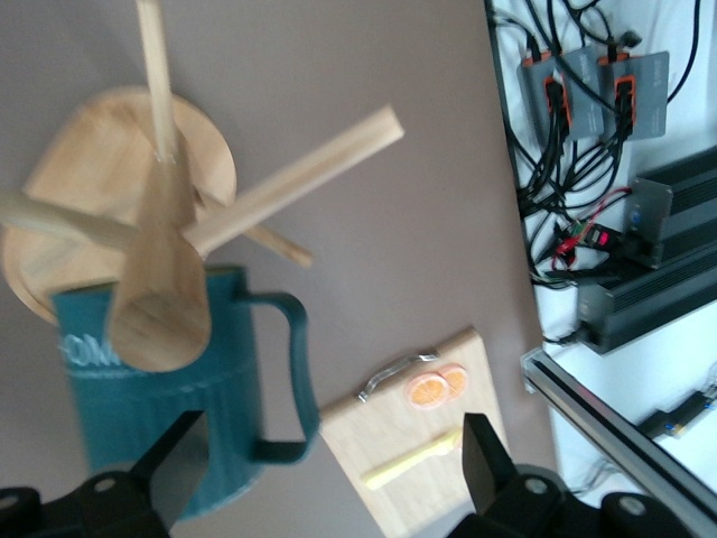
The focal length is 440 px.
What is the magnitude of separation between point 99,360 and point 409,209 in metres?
0.349

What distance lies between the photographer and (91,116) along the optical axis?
317 millimetres

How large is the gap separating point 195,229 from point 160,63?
11.6 cm

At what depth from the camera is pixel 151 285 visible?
4.33 inches

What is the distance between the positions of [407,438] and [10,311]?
47.0 cm

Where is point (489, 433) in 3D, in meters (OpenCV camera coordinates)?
(0.039, 0.049, 0.134)

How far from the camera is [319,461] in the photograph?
57.7cm

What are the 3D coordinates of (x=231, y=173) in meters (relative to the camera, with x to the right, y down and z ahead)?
(-0.112, -0.086, 0.371)

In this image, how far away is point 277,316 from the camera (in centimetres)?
46.0

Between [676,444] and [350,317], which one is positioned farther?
[676,444]

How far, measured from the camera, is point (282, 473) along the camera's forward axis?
56.3cm

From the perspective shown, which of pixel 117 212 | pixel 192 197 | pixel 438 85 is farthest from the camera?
pixel 438 85

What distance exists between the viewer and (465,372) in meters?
0.576

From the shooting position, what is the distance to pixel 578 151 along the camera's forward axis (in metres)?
0.511

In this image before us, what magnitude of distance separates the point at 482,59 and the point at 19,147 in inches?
15.68

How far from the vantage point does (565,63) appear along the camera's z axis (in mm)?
423

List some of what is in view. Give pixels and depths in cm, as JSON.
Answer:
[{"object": "cup", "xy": [169, 393], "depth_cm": 16.4}, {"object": "mug tree", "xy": [300, 170], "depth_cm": 13.4}]

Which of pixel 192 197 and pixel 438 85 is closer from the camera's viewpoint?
pixel 192 197
